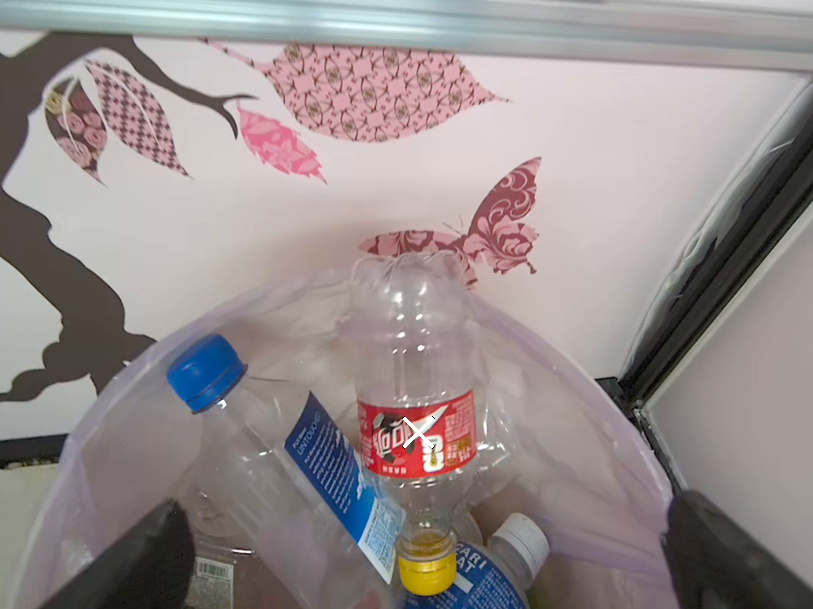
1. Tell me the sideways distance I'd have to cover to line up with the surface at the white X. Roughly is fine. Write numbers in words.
Left: seven millimetres
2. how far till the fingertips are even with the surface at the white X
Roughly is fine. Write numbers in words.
One hundred ten millimetres
